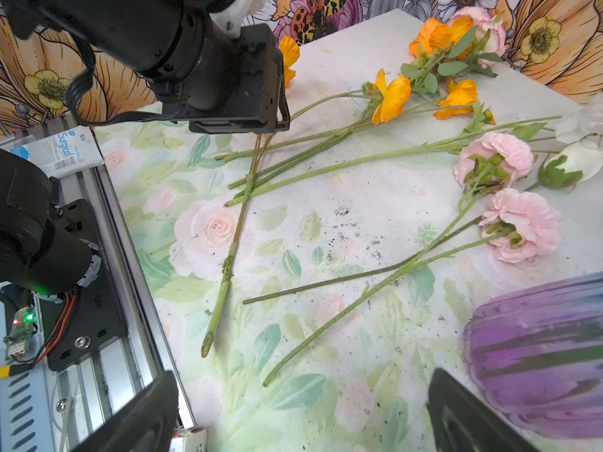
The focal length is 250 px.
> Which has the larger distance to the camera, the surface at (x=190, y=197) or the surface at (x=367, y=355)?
surface at (x=190, y=197)
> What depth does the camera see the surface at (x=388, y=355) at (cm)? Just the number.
24.6
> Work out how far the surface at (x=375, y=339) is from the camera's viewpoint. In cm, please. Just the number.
25.3
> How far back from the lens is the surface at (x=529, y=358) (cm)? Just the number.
17.1
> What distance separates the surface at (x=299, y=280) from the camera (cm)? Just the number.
28.8
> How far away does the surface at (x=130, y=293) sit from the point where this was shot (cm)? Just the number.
28.6
